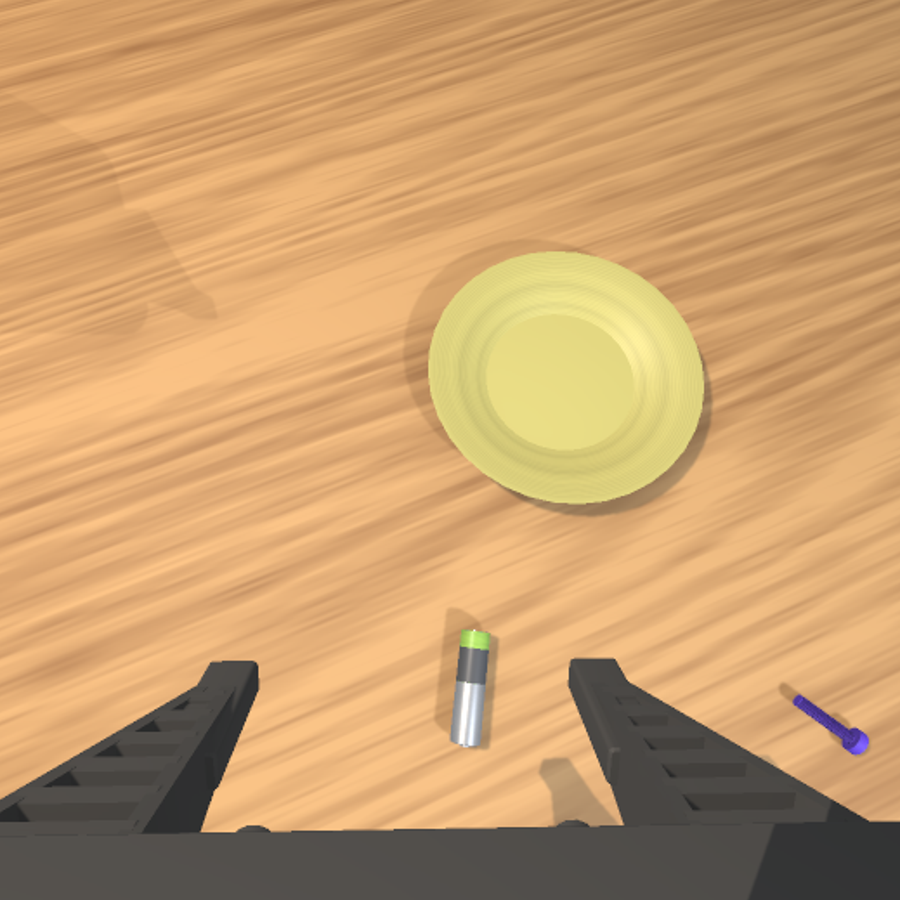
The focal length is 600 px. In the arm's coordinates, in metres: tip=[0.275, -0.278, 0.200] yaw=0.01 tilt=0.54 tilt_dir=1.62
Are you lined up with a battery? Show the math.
Battery: pixel (470, 689)
Where the gripper would land: (422, 653)
Error right in the picture ≈ 0.023 m
Error up in the picture ≈ -0.015 m
Picture right, in the arm's axes = (cos(yaw), sin(yaw)) = (cos(0.01), sin(0.01)) = (1.000, 0.010)
Picture up, in the arm's axes = (-sin(yaw), cos(yaw)) = (-0.010, 1.000)
Move = error right * picture right + error up * picture up = 0.023 * (1.000, 0.010) + (-0.015) * (-0.010, 1.000) = (0.023, -0.015) m
Goal = tip + move = (0.275, -0.278) + (0.023, -0.015) = (0.298, -0.293) m
Length of the move = sqrt(0.023^2 + (-0.015)^2) = 0.027 m
Lined up (within 0.02 m)? 0.027 >= 0.02, so no
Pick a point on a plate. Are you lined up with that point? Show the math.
Plate: pixel (566, 377)
Where the gripper would land: (422, 653)
Error right in the picture ≈ 0.081 m
Error up in the picture ≈ 0.147 m
Picture right, in the arm's axes = (cos(yaw), sin(yaw)) = (cos(0.01), sin(0.01)) = (1.000, 0.010)
Picture up, in the arm's axes = (-sin(yaw), cos(yaw)) = (-0.010, 1.000)
Move = error right * picture right + error up * picture up = 0.081 * (1.000, 0.010) + 0.147 * (-0.010, 1.000) = (0.080, 0.148) m
Goal = tip + move = (0.275, -0.278) + (0.080, 0.148) = (0.355, -0.130) m
Length of the move = sqrt(0.080^2 + 0.148^2) = 0.168 m
Lined up (within 0.02 m)? 0.168 >= 0.02, so no
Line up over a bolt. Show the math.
Bolt: pixel (847, 736)
Where the gripper would land: (422, 653)
Error right in the picture ≈ 0.199 m
Error up in the picture ≈ -0.037 m
Picture right, in the arm's axes = (cos(yaw), sin(yaw)) = (cos(0.01), sin(0.01)) = (1.000, 0.010)
Picture up, in the arm's axes = (-sin(yaw), cos(yaw)) = (-0.010, 1.000)
Move = error right * picture right + error up * picture up = 0.199 * (1.000, 0.010) + (-0.037) * (-0.010, 1.000) = (0.199, -0.035) m
Goal = tip + move = (0.275, -0.278) + (0.199, -0.035) = (0.474, -0.313) m
Length of the move = sqrt(0.199^2 + (-0.035)^2) = 0.202 m
Lined up to begin with (within 0.02 m)? 0.202 >= 0.02, so no
